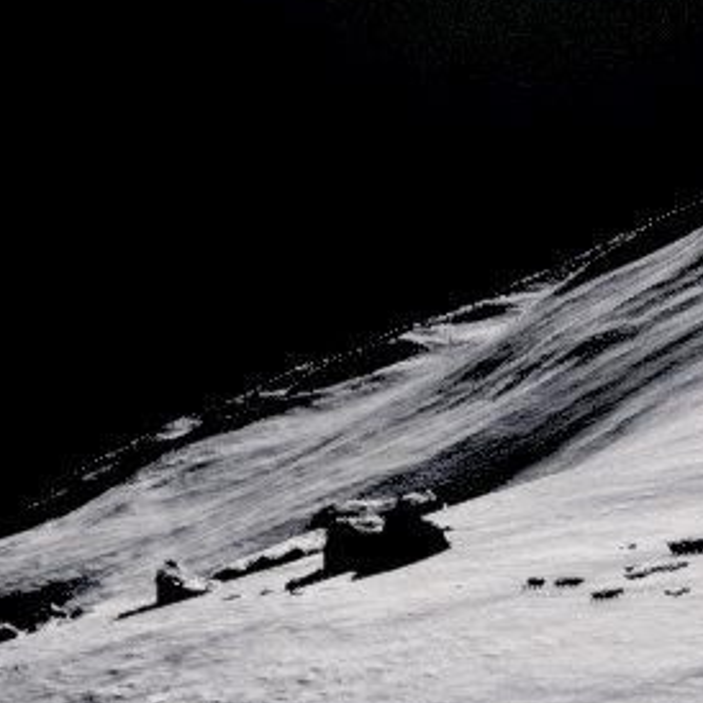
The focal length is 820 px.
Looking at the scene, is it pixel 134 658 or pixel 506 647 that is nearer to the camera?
pixel 506 647

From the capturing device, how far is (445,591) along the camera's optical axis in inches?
1020

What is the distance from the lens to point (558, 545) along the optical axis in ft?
103

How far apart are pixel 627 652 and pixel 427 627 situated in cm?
701

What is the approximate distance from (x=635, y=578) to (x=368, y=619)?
7510 mm

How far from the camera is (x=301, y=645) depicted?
72.0 feet

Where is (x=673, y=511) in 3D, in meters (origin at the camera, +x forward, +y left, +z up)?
(33.56, -12.90, -6.80)

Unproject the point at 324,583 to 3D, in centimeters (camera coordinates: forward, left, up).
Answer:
(3550, 120, -1060)

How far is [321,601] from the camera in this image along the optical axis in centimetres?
2940

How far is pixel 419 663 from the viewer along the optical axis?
1713cm

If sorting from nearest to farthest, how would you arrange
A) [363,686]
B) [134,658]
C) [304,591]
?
[363,686] < [134,658] < [304,591]

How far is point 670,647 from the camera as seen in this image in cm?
1422

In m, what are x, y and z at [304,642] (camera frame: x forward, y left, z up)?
(22.19, 1.34, -8.40)

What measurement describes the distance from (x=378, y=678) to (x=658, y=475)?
108 ft

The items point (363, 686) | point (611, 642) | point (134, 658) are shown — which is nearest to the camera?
point (611, 642)

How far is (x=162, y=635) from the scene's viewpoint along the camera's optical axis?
1228 inches

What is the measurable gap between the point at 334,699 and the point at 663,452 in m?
44.1

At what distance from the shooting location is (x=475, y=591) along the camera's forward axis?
80.8 feet

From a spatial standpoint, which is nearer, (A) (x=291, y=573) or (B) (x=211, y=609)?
(B) (x=211, y=609)

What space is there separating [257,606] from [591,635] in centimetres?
1835

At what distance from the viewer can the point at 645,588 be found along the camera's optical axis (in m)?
19.6

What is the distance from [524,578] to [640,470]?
27206mm

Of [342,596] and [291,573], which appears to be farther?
[291,573]
